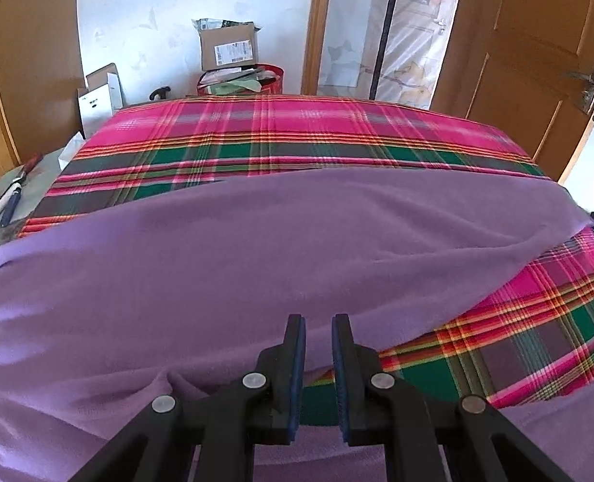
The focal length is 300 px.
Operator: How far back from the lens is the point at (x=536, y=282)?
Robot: 21.5 centimetres
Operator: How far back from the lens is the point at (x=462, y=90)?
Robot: 120.4 centimetres
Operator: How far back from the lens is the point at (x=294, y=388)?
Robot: 7.6 centimetres
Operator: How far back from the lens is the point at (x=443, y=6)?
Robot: 109.5 centimetres
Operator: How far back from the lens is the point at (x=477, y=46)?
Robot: 100.2 centimetres
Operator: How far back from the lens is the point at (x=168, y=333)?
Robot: 16.2 centimetres
